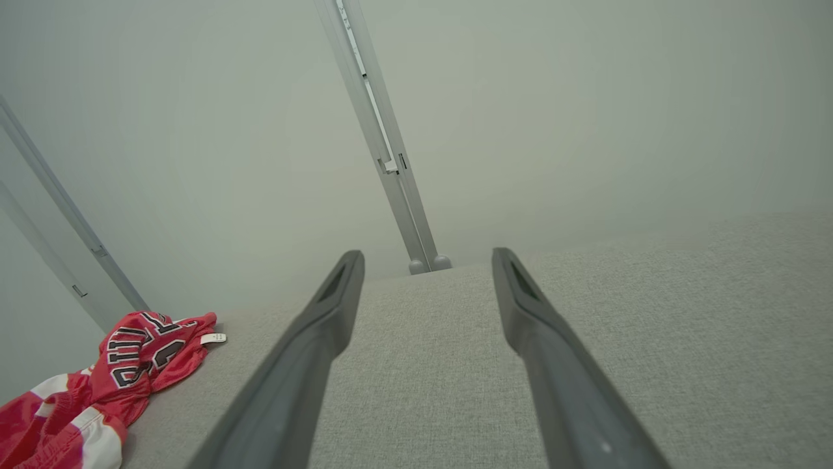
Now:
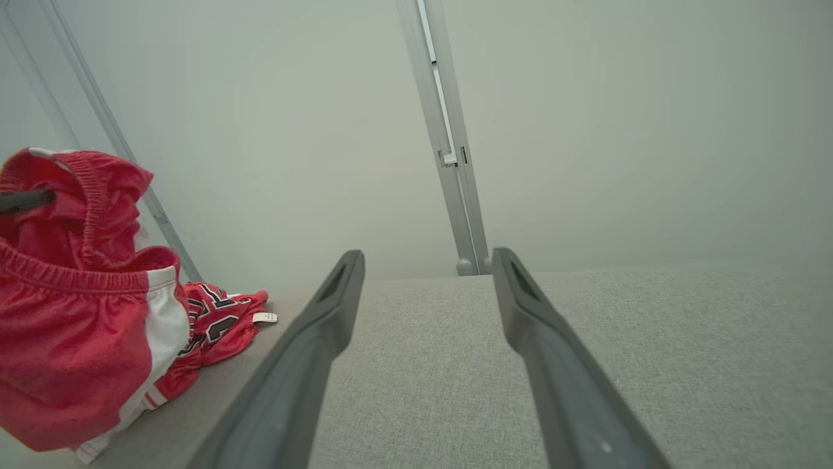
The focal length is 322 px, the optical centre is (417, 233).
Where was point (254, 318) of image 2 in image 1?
[202, 340]
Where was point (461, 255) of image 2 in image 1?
[412, 256]
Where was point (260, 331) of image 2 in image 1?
[210, 352]
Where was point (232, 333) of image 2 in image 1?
[180, 357]
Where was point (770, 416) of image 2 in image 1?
[647, 362]
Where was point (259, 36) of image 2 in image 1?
[188, 57]
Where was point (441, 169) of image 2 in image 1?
[383, 176]
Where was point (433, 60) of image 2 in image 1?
[363, 73]
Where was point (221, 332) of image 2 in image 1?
[168, 357]
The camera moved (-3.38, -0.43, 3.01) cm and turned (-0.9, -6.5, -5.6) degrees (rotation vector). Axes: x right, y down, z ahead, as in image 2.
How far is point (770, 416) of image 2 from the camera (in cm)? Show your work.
Same point in image 1: (647, 362)
Lens distortion: too large to triangulate
Depth ≈ 19.1 cm
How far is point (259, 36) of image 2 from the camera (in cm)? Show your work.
Same point in image 1: (188, 57)
Lens distortion: small
Without the rotation = (188, 57) rotated by (0.9, 6.5, 5.6) degrees = (254, 44)
Disparity in y = 44 − 36 = 8 px, too small to triangulate
Depth ≈ 70.8 cm
